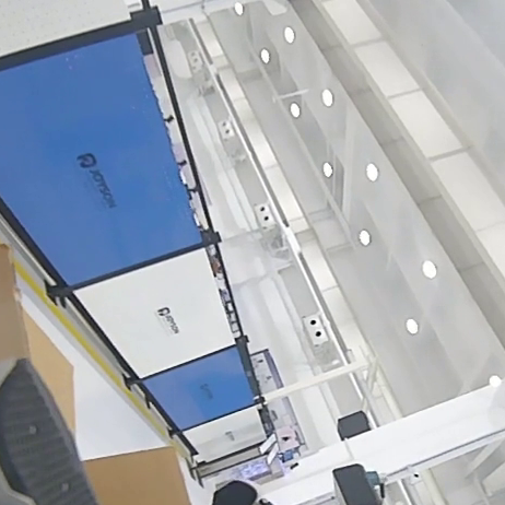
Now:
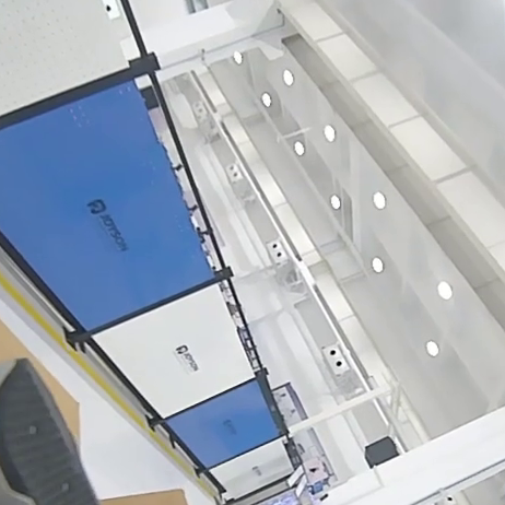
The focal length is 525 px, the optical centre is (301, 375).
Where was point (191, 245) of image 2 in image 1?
[179, 202]
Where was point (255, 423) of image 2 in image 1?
[231, 389]
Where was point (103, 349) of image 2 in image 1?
[84, 305]
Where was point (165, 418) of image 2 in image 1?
[142, 378]
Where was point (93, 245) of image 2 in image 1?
[81, 198]
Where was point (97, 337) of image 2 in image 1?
[79, 292]
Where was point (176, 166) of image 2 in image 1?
[167, 118]
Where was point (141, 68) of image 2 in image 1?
[143, 21]
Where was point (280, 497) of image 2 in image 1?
[251, 463]
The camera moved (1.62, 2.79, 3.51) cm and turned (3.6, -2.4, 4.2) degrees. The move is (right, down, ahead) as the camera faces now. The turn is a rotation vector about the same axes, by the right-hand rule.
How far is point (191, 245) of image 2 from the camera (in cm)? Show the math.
Match in image 1: (179, 202)
Lens distortion: small
With the camera's turn undone = (179, 202) rotated by (-3.6, 2.4, -4.2) degrees = (193, 248)
Shift in y = 248 - 245 = 3 px, too small to triangulate
Depth: about 314.0 cm
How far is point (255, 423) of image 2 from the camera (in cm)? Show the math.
Match in image 1: (231, 389)
Lens distortion: small
With the camera's turn undone = (231, 389) rotated by (-3.6, 2.4, -4.2) degrees = (255, 426)
Shift in y = 426 - 423 = 3 px, too small to triangulate
Depth: about 497.5 cm
